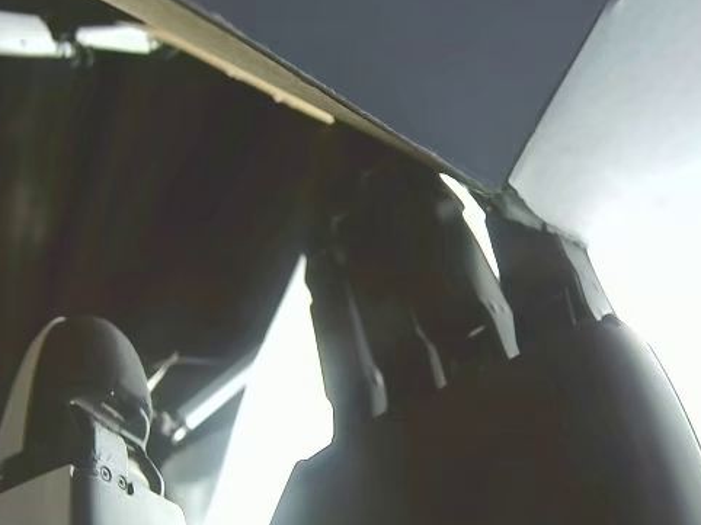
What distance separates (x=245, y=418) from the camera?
0.562 meters

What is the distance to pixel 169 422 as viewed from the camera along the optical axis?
48.7 cm

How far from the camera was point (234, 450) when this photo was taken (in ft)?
1.840

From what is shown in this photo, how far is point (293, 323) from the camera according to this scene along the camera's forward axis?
1.843ft
